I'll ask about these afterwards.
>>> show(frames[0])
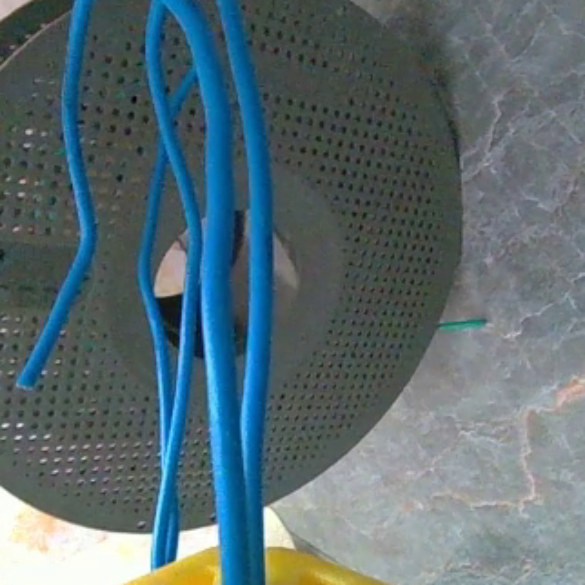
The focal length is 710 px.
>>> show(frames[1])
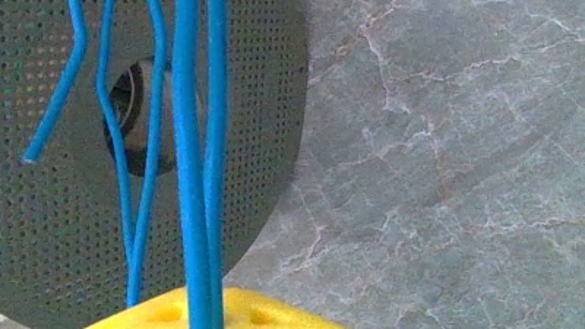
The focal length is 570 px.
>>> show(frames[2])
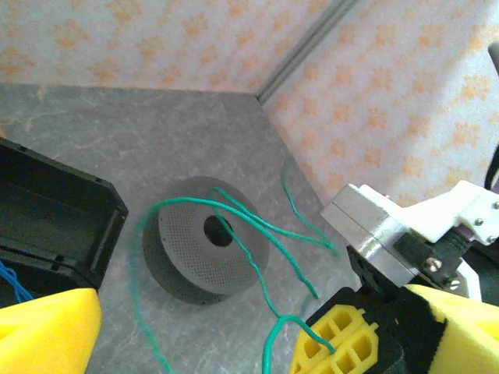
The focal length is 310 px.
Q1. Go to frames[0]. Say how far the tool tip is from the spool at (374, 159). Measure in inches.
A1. The gap from the gripper tips to the spool at (374, 159) is around 7.0 inches.

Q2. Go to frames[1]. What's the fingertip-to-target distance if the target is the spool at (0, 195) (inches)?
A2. Distance from the fingertips to the spool at (0, 195): 5.9 inches.

